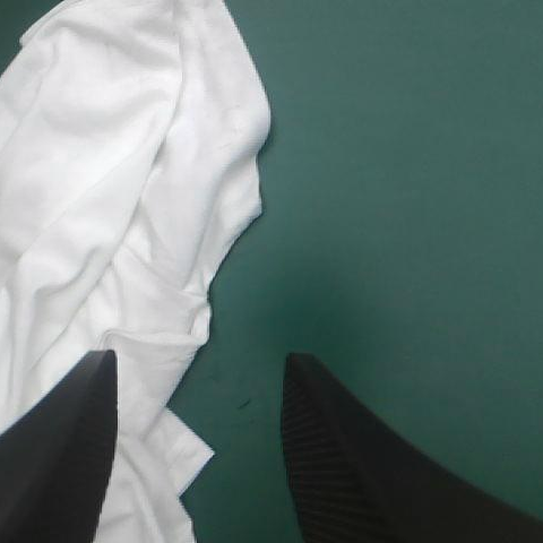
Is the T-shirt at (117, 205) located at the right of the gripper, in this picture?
No.
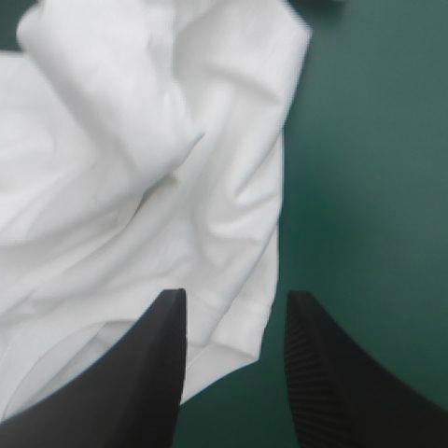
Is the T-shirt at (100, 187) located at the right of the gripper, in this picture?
No.
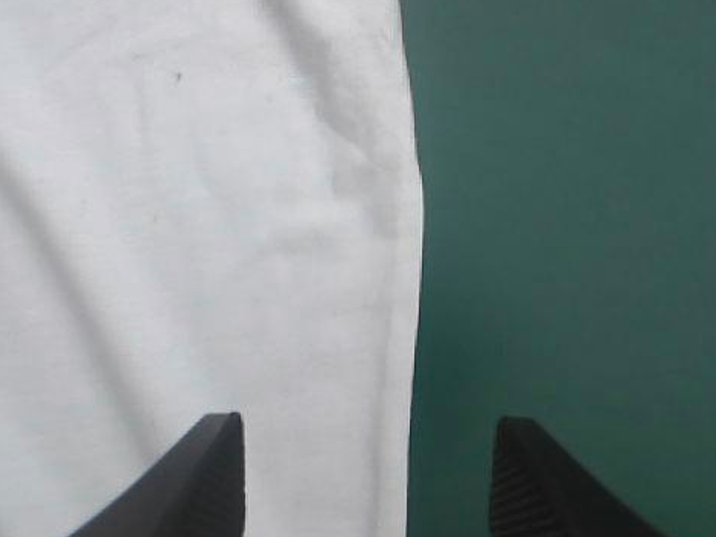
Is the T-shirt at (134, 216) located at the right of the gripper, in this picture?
No.
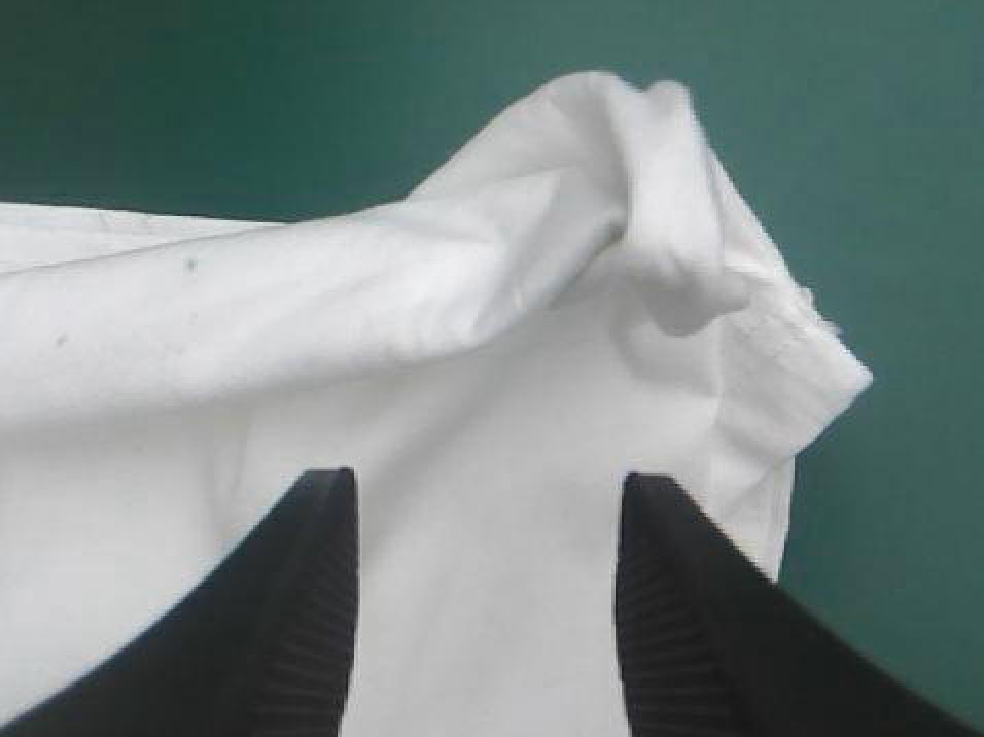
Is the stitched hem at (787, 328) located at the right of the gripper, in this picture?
Yes.
